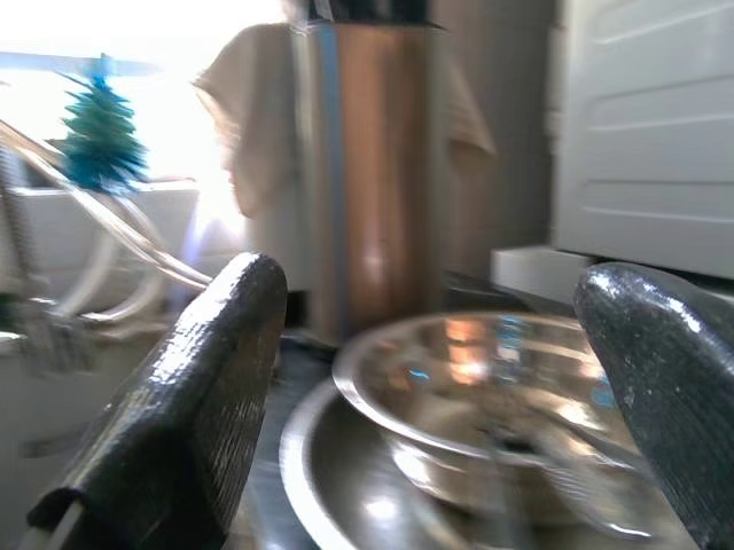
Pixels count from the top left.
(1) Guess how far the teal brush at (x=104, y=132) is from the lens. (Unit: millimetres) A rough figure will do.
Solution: 327
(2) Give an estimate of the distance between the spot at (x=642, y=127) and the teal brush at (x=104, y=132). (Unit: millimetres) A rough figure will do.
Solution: 464
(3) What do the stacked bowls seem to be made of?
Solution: They seem to be made of shiny metal, probably stainless steel.
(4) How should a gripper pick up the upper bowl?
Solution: Grip its rim and keep it level
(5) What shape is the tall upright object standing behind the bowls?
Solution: A tall cylinder
